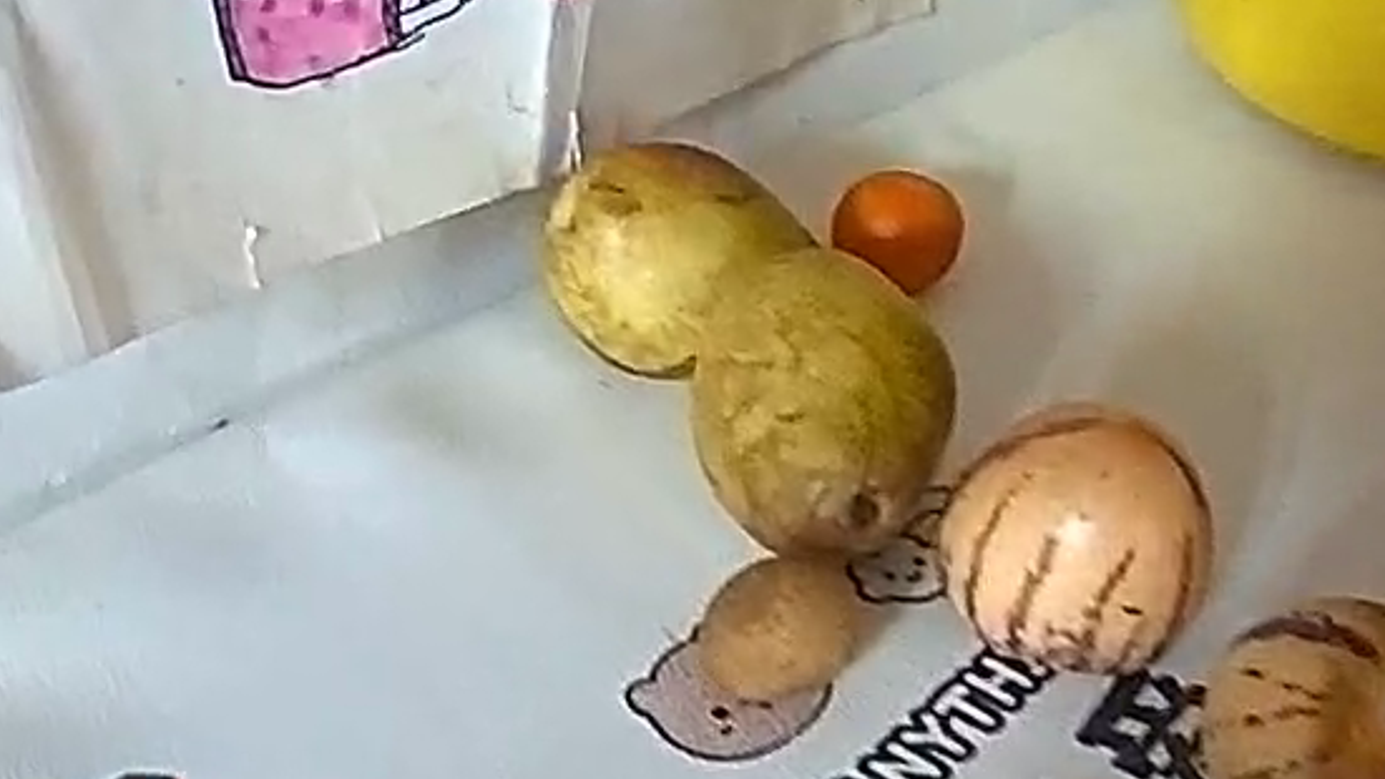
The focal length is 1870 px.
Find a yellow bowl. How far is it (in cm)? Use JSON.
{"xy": [1383, 36], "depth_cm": 52.0}
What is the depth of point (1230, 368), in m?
0.460
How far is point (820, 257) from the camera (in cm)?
38.1
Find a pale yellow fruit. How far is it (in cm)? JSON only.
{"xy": [642, 239], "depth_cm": 39.8}
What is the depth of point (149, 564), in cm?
34.7
